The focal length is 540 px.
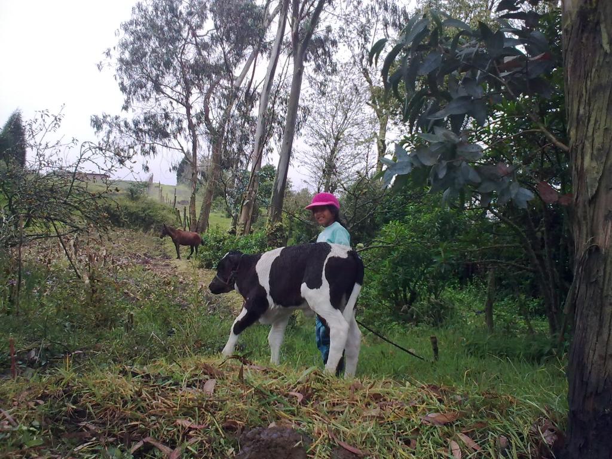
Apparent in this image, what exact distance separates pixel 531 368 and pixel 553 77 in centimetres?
281

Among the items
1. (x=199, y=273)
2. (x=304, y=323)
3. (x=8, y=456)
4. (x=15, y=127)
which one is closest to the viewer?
(x=8, y=456)

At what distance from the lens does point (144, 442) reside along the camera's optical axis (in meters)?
3.28

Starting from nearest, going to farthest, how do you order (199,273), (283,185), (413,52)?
(413,52), (199,273), (283,185)

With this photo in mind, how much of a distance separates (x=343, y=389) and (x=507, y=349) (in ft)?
9.59

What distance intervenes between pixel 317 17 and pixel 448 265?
15.7 m

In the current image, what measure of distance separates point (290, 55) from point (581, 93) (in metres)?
21.1

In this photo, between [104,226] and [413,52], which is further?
[104,226]

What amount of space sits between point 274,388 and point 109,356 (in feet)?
6.63

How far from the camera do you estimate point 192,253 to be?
18484 millimetres

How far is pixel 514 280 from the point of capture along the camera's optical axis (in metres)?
7.00

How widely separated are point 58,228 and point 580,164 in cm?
723

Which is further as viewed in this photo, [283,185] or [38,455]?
[283,185]

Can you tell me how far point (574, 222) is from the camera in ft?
11.1

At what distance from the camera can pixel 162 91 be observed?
28281 mm

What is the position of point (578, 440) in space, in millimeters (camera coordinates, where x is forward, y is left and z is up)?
(3117, -1585, -1228)

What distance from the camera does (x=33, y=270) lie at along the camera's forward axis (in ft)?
25.0

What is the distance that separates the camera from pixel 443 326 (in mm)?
8688

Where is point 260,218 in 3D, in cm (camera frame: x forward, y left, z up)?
(2681, 229, 55)

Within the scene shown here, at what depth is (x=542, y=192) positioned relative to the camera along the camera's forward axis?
10.8 ft

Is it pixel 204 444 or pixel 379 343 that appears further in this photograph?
pixel 379 343

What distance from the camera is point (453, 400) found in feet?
12.3

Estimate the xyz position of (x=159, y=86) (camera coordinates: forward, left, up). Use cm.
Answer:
(2819, 771, 749)
